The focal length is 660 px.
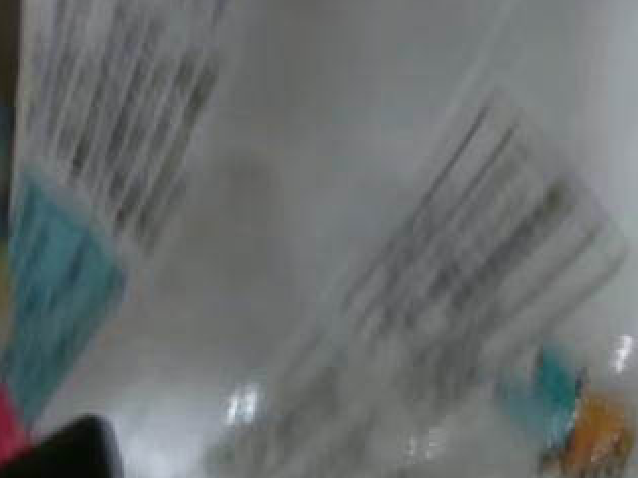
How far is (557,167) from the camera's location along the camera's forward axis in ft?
0.201

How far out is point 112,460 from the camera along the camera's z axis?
0.100 metres

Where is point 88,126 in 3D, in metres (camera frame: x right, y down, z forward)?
(-0.038, -0.019, 0.114)

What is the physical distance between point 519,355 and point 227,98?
0.169 feet

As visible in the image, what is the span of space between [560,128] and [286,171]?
0.042 m

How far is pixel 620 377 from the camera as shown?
2.56 inches

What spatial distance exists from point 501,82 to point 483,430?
44mm

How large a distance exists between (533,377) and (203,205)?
0.058m

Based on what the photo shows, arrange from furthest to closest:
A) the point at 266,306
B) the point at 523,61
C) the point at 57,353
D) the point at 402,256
the point at 57,353
the point at 266,306
the point at 402,256
the point at 523,61

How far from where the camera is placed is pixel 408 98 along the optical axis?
7.2cm

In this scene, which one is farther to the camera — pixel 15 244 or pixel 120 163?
pixel 15 244

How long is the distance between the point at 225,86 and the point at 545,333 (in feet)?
0.174

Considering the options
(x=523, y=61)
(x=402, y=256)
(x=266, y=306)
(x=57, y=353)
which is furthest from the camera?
(x=57, y=353)

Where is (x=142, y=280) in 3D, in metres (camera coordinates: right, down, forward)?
(-0.031, 0.007, 0.122)

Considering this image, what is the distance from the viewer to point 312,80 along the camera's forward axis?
0.265 feet

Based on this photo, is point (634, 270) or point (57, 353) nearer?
point (634, 270)

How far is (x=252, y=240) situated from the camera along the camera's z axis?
0.104 meters

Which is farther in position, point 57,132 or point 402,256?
point 57,132

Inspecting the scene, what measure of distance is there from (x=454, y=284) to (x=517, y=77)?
0.028 m

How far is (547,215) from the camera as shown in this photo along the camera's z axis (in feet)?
0.213

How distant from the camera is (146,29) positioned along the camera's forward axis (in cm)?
9.5

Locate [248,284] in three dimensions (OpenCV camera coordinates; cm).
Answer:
(-1.1, 0.7, 10.9)

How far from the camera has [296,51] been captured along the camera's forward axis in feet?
0.264
